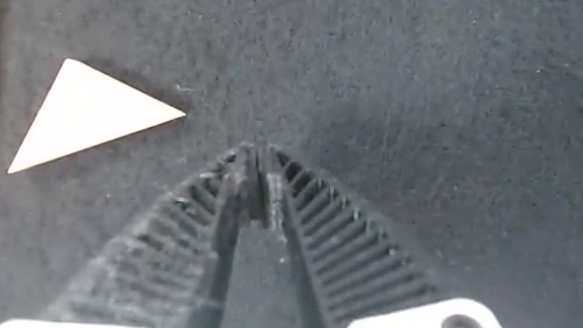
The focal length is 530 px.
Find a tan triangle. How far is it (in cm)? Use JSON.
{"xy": [79, 118], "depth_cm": 14.7}
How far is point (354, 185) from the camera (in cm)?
16.2
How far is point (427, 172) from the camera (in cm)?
16.4
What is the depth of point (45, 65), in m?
0.155
